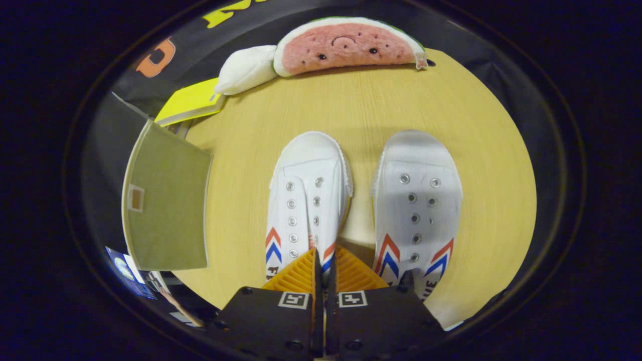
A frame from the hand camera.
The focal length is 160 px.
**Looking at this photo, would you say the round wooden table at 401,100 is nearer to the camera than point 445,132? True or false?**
false

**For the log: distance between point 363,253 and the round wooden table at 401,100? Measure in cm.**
Around 23.9 centimeters, point to point.

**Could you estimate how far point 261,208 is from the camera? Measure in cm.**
That's 19.4 centimeters.

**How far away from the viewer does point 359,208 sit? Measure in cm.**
I'd estimate 16.4 centimeters.

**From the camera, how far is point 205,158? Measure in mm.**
244 millimeters from the camera.

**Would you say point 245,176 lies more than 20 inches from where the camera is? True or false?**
false

